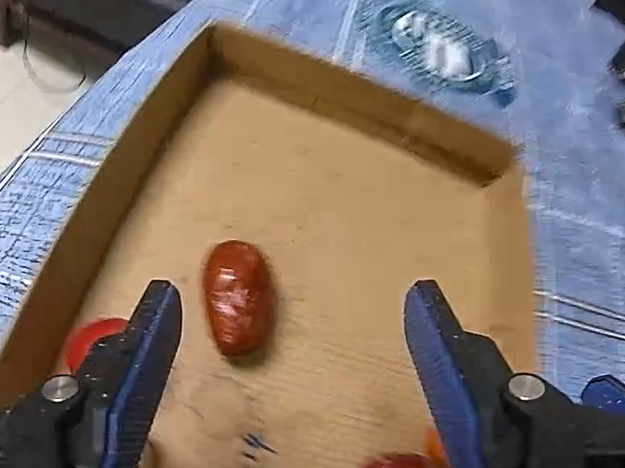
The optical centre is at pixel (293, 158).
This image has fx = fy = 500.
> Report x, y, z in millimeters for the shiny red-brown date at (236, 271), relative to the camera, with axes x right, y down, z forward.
[-22, 43, 187]
